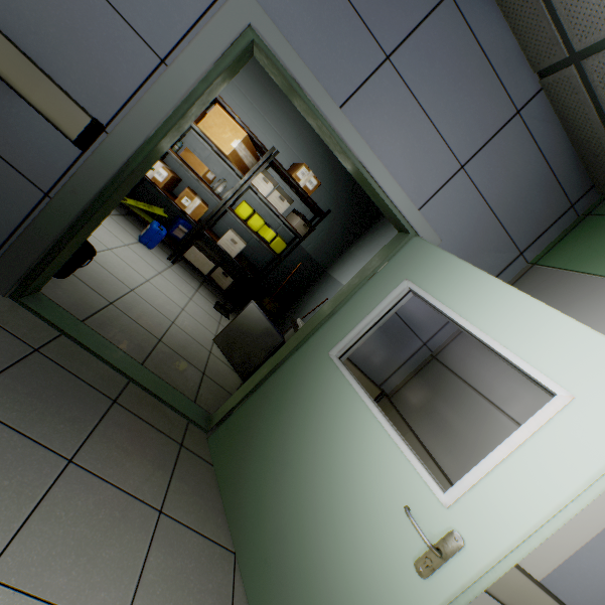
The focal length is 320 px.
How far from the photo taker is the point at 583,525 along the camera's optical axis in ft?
4.35

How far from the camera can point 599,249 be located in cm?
204

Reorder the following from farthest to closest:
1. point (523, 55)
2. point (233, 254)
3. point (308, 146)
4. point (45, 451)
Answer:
point (308, 146) → point (233, 254) → point (523, 55) → point (45, 451)

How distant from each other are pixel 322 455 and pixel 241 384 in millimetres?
1923

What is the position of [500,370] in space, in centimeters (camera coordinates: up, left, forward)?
(-42, -122, 194)

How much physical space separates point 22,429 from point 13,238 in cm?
112

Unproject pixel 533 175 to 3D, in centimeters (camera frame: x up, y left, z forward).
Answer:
(88, -161, 224)

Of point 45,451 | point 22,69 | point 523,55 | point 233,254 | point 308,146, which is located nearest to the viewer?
point 45,451

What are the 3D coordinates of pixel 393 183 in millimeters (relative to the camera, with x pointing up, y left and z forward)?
(766, -589, 2092)

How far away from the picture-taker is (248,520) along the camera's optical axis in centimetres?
178

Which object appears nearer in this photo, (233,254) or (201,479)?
(201,479)

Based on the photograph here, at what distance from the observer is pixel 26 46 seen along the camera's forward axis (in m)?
1.68

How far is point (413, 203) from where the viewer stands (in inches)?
84.5

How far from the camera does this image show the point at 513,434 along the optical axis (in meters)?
1.28

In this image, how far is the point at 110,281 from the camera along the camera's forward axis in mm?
3052

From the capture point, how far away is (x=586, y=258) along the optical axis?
2.06 m

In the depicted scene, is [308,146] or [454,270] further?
[308,146]

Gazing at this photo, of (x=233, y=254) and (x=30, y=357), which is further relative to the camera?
(x=233, y=254)

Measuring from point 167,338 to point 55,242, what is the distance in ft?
4.37

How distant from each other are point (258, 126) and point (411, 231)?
13.6 ft

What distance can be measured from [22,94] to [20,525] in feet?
6.47

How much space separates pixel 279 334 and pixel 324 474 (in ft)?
5.82

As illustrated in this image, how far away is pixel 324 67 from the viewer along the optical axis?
74.5 inches
